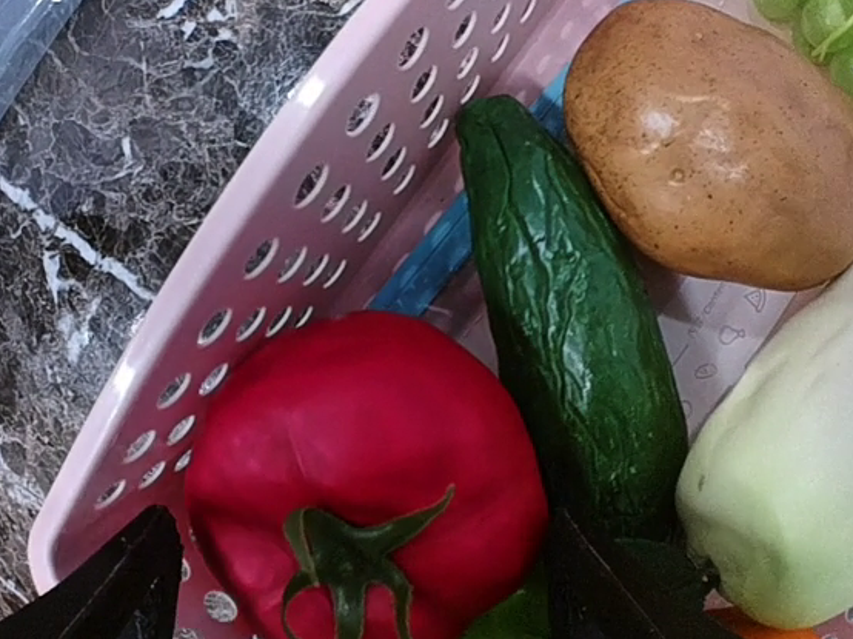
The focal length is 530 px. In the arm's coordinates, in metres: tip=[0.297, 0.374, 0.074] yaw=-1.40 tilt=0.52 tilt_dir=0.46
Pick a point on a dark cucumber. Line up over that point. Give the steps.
Dark cucumber: pixel (585, 371)
Where the gripper would land: (363, 540)
Error right in the image ≈ 0.046 m
Error up in the image ≈ 0.031 m
Image right, in the arm's axes = (cos(yaw), sin(yaw)) = (cos(-1.40), sin(-1.40)) = (0.170, -0.985)
Image up, in the arm's axes = (-sin(yaw), cos(yaw)) = (0.985, 0.170)
Move = error right * image right + error up * image up = 0.046 * (0.170, -0.985) + 0.031 * (0.985, 0.170) = (0.038, -0.040) m
Goal = tip + move = (0.297, 0.374) + (0.038, -0.040) = (0.335, 0.334) m
Length of the move = sqrt(0.038^2 + (-0.040)^2) = 0.055 m
Already lined up (within 0.02 m)? 0.055 >= 0.02, so no
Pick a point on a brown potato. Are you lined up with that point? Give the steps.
Brown potato: pixel (719, 143)
Where the gripper would land: (363, 540)
Error right in the image ≈ 0.073 m
Error up in the image ≈ 0.078 m
Image right, in the arm's axes = (cos(yaw), sin(yaw)) = (cos(-1.40), sin(-1.40)) = (0.170, -0.985)
Image up, in the arm's axes = (-sin(yaw), cos(yaw)) = (0.985, 0.170)
Move = error right * image right + error up * image up = 0.073 * (0.170, -0.985) + 0.078 * (0.985, 0.170) = (0.089, -0.059) m
Goal = tip + move = (0.297, 0.374) + (0.089, -0.059) = (0.386, 0.315) m
Length of the move = sqrt(0.089^2 + (-0.059)^2) = 0.107 m
Lined up (within 0.02 m)? 0.107 >= 0.02, so no
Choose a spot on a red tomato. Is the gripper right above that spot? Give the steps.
Red tomato: pixel (361, 416)
Where the gripper would land: (363, 540)
Error right in the image ≈ 0.001 m
Error up in the image ≈ 0.028 m
Image right, in the arm's axes = (cos(yaw), sin(yaw)) = (cos(-1.40), sin(-1.40)) = (0.170, -0.985)
Image up, in the arm's axes = (-sin(yaw), cos(yaw)) = (0.985, 0.170)
Move = error right * image right + error up * image up = 0.001 * (0.170, -0.985) + 0.028 * (0.985, 0.170) = (0.028, 0.004) m
Goal = tip + move = (0.297, 0.374) + (0.028, 0.004) = (0.325, 0.378) m
Length of the move = sqrt(0.028^2 + 0.004^2) = 0.028 m
Lined up (within 0.02 m)? 0.028 >= 0.02, so no
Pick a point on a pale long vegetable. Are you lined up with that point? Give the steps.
Pale long vegetable: pixel (773, 479)
Where the gripper would land: (363, 540)
Error right in the image ≈ 0.078 m
Error up in the image ≈ 0.013 m
Image right, in the arm's axes = (cos(yaw), sin(yaw)) = (cos(-1.40), sin(-1.40)) = (0.170, -0.985)
Image up, in the arm's axes = (-sin(yaw), cos(yaw)) = (0.985, 0.170)
Move = error right * image right + error up * image up = 0.078 * (0.170, -0.985) + 0.013 * (0.985, 0.170) = (0.026, -0.075) m
Goal = tip + move = (0.297, 0.374) + (0.026, -0.075) = (0.323, 0.299) m
Length of the move = sqrt(0.026^2 + (-0.075)^2) = 0.079 m
Lined up (within 0.02 m)? 0.079 >= 0.02, so no
